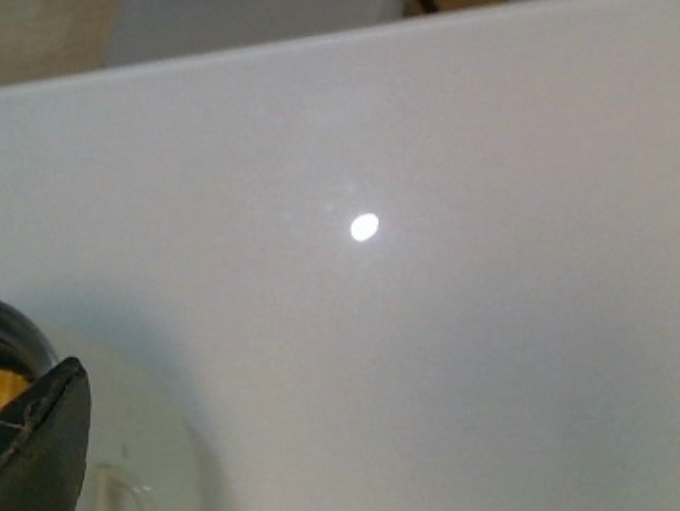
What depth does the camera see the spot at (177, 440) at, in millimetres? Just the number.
439
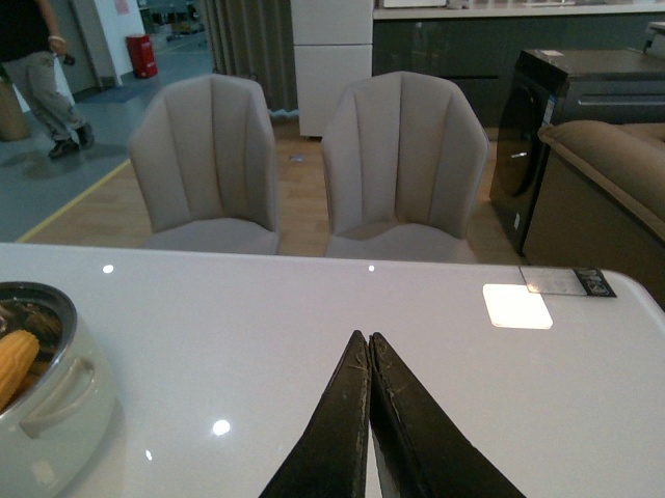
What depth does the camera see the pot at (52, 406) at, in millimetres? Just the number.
361
